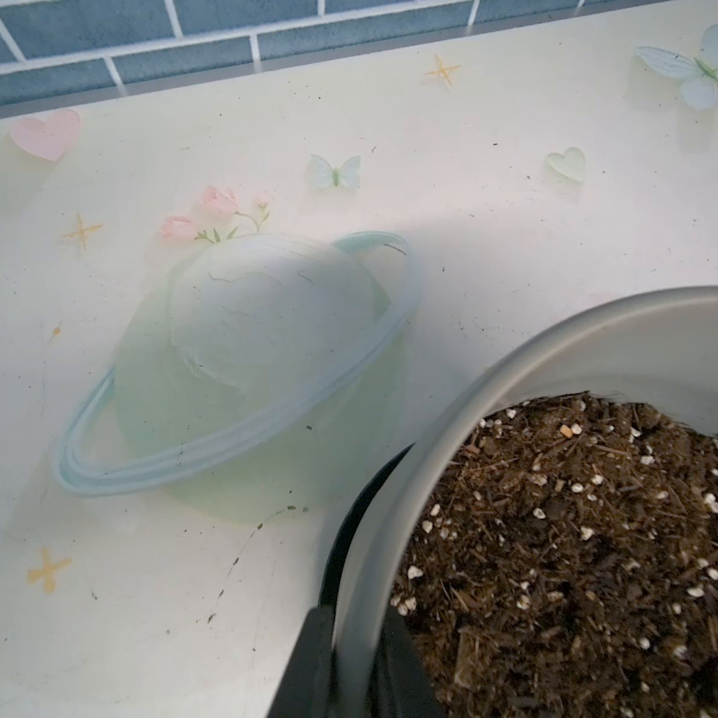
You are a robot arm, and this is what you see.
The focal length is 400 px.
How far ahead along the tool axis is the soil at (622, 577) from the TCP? Close to 3 cm.
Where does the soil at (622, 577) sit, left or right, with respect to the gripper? Going by the photo, right.
